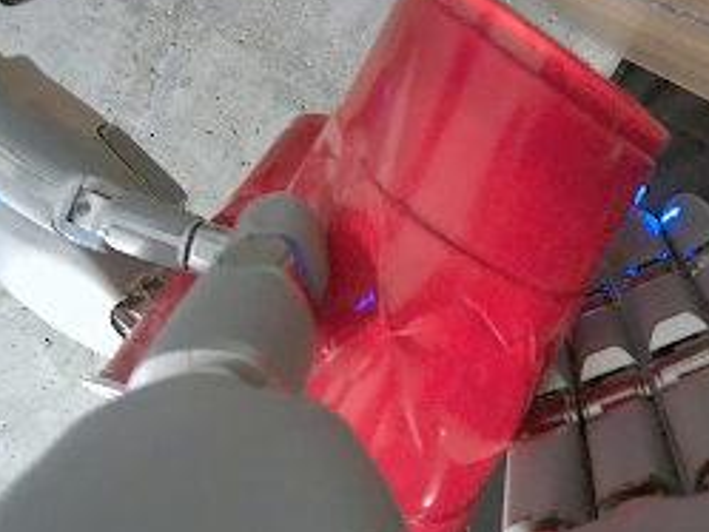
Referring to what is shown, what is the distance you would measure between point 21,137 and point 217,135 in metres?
0.68

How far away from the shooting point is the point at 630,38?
78.5 cm

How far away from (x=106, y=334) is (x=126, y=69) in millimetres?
631

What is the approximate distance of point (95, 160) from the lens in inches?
10.54

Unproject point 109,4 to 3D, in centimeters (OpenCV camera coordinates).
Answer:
(-24.9, -25.9, 84.9)

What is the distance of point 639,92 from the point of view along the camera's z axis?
916 mm

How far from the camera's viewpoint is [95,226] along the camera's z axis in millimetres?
250

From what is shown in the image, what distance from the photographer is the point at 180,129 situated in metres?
0.93

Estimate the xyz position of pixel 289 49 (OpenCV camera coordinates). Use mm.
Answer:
(-70, -253, 919)

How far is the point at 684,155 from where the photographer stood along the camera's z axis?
81.1cm

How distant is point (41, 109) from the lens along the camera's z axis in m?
0.29

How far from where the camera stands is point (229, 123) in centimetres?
94.0

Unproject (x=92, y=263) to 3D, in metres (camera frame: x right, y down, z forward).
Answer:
(-0.101, 0.001, 0.307)

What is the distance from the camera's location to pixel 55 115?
291 mm
